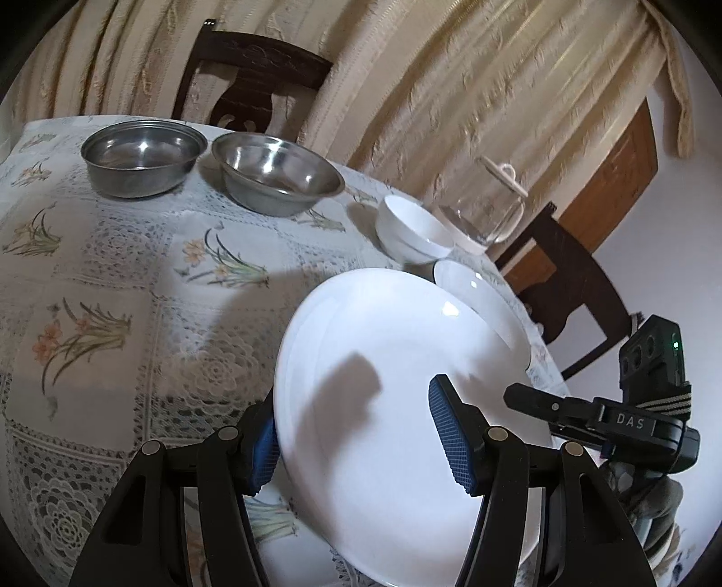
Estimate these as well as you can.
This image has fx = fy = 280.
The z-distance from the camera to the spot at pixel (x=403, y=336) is 183 millimeters.
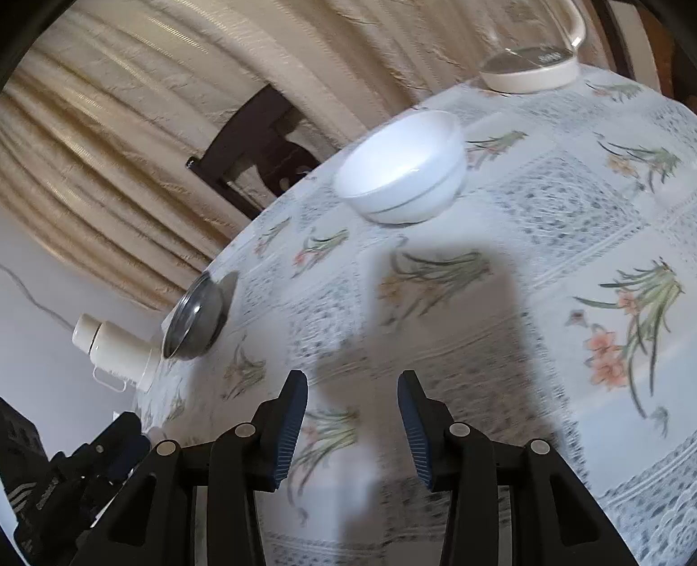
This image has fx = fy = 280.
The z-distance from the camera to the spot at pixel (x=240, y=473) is 55 millimeters.
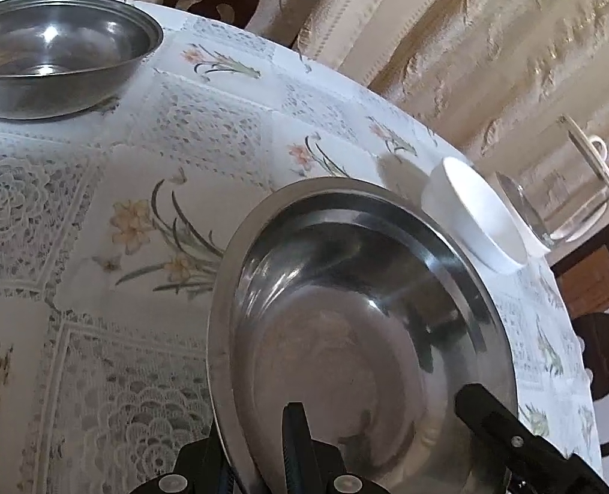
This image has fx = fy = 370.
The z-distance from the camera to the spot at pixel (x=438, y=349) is 185 millimeters.
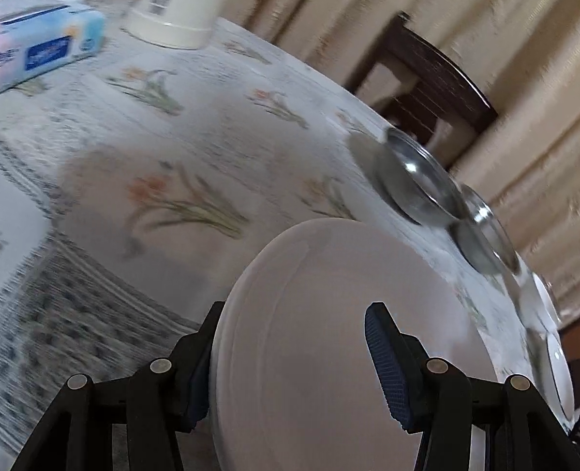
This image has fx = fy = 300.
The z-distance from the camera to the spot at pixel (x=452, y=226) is 381 millimeters.
